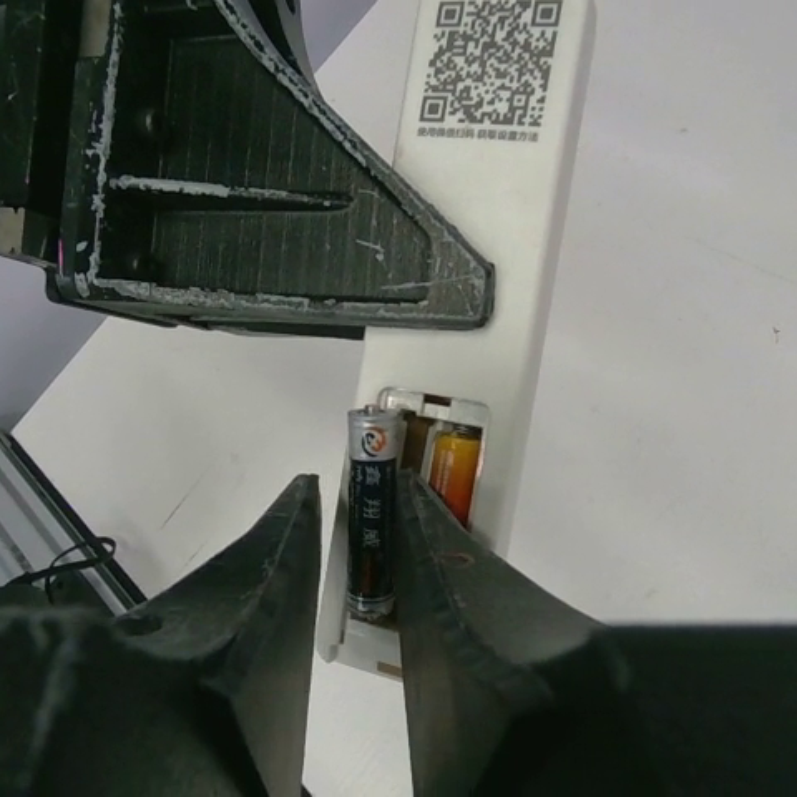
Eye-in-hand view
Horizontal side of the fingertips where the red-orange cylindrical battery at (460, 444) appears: right
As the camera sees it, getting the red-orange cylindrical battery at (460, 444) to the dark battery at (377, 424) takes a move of 1.7 cm to the left, 0.4 cm up and 0.0 cm forward.
